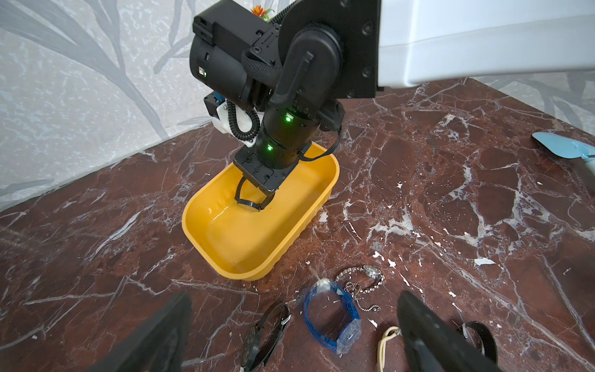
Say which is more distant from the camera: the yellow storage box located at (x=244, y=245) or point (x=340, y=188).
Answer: Point (x=340, y=188).
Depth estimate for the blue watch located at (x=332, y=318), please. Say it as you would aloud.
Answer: Twenty-eight centimetres.
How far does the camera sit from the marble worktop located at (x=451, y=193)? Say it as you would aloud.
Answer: Thirty-eight centimetres.
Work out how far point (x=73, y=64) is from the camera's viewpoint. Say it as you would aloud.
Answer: Thirty-eight centimetres.
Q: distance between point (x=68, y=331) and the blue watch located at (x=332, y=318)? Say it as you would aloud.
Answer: Thirty-seven centimetres.
